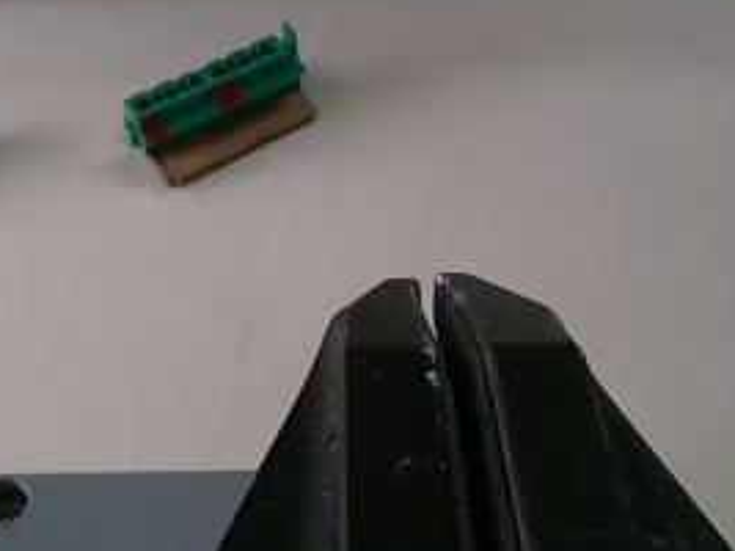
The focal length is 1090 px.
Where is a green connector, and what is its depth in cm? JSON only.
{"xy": [257, 73], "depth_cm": 27.1}
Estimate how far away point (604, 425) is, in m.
0.070
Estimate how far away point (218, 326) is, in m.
0.240
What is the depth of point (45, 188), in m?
0.272
